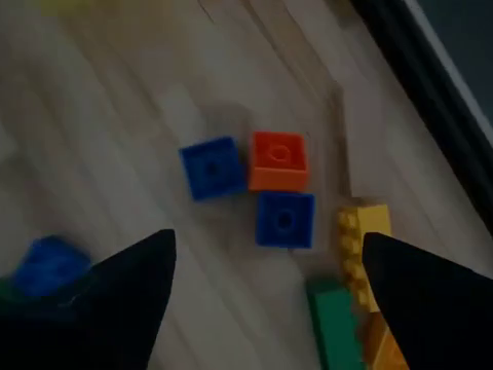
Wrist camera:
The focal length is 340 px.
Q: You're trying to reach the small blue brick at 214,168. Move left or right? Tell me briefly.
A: Left for the small blue brick at 214,168.
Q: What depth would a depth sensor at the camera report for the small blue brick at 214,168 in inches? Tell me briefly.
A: Close to 7.7in.
